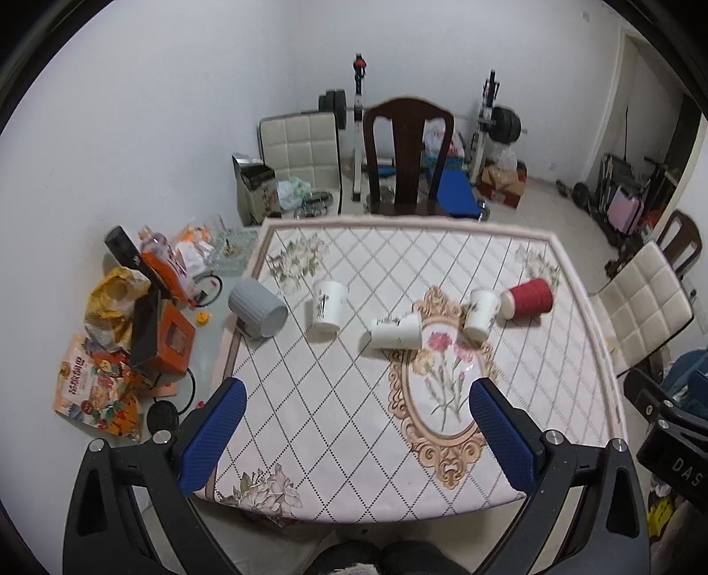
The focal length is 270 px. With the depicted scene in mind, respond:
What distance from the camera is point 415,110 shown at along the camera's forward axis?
0.991 meters

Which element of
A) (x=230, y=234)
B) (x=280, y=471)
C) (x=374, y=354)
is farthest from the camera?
(x=230, y=234)

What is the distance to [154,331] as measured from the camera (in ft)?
1.312

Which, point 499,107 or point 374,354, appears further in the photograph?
point 499,107

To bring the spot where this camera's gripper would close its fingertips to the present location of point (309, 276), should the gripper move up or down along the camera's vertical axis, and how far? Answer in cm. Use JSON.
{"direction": "up", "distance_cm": 8.8}

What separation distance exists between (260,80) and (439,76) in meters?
1.436

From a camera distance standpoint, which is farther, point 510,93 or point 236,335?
point 510,93

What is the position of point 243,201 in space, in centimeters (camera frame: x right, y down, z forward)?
(-51.2, -44.8, 110.7)

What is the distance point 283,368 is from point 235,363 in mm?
106

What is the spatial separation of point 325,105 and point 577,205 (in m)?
2.760

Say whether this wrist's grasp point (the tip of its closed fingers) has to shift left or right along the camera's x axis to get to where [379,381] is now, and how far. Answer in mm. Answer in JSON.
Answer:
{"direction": "right", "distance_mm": 43}

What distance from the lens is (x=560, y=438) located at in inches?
2.55

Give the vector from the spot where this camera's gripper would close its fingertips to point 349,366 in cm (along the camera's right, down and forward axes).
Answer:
(-1.2, 9.0, 36.9)

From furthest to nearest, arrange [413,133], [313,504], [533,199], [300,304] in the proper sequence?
[533,199] > [413,133] > [300,304] > [313,504]

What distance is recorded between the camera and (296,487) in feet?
1.211

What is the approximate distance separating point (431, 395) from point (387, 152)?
7.643 feet

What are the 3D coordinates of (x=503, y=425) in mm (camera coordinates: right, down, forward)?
(56, 47, 84)

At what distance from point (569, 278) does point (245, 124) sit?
1.421 meters

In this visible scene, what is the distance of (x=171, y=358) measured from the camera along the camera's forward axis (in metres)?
0.442

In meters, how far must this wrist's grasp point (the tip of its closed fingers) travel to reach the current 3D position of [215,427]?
0.071

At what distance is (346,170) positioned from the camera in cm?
229.1

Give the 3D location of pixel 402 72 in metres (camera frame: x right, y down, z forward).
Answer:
(0.371, -1.793, 1.561)

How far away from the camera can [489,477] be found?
1.179ft

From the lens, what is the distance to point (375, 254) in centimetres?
66.0

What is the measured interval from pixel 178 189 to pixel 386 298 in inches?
27.18

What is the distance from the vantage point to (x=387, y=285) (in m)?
0.605

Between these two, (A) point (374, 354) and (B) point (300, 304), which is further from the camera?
(B) point (300, 304)
